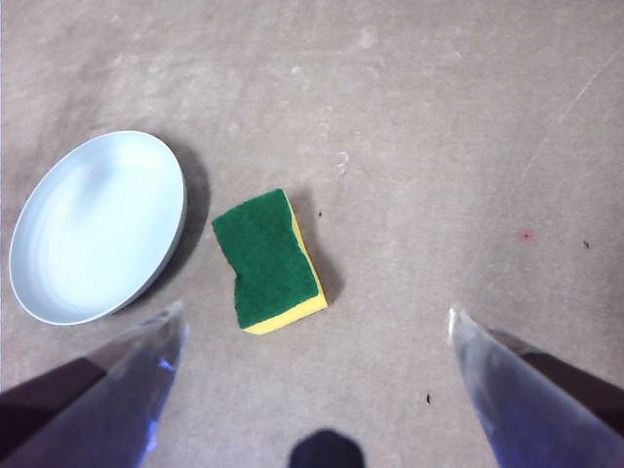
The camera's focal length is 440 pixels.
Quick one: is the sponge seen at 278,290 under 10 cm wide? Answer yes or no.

Yes.

